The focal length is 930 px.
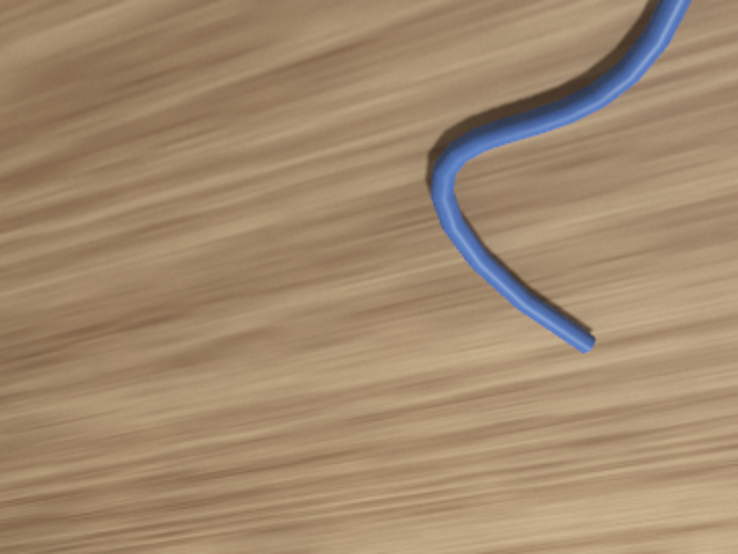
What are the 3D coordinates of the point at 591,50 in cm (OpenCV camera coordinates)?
(5.1, -5.2, 21.3)

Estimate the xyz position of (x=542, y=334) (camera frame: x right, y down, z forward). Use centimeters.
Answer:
(5.3, 1.7, 27.9)

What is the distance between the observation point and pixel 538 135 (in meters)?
0.23

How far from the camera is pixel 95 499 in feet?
1.21

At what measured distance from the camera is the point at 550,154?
0.766 feet

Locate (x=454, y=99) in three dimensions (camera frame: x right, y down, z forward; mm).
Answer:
(21, -43, 226)

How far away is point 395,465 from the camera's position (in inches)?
13.14

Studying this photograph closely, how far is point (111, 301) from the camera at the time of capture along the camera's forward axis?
0.946 feet

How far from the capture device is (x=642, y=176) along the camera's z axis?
0.771 feet

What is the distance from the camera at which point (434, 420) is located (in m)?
0.31

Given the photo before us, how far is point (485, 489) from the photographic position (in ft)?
1.11

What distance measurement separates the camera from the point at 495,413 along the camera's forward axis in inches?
12.11
